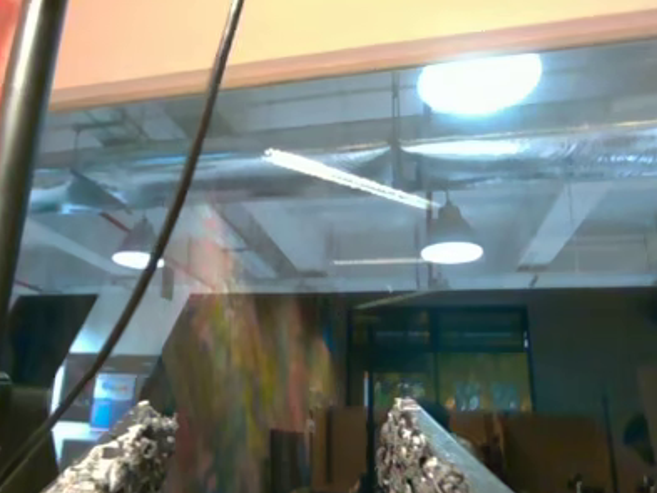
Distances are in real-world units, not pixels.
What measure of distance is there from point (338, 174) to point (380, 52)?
1.139m

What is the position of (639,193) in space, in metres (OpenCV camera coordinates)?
(1.090, -0.189, 2.050)

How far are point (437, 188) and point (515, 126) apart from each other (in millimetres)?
354

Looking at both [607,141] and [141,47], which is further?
[607,141]

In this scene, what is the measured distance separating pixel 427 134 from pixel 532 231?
0.526 m

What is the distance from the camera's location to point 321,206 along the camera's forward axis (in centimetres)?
226.0

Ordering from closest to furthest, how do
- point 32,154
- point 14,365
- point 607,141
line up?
point 32,154 < point 14,365 < point 607,141

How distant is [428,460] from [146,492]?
37 millimetres

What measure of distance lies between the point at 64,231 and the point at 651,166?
2.387 metres

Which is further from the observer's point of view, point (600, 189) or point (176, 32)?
point (600, 189)

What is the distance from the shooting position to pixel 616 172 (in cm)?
208.3

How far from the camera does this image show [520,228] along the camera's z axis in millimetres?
2102

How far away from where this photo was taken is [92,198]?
91.90 inches

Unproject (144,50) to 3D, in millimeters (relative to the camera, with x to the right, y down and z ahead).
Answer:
(-432, -460, 1231)

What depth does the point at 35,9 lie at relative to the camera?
22.2cm

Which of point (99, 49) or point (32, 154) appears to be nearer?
point (32, 154)

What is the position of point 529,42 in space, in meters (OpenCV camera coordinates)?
(0.375, -0.387, 1.075)

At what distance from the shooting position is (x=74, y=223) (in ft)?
7.792

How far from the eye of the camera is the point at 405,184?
2.200m

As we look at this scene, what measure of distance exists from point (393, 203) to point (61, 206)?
1499mm

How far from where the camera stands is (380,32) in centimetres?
110.3

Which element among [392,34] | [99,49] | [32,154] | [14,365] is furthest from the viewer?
[99,49]

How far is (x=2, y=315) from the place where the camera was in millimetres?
189
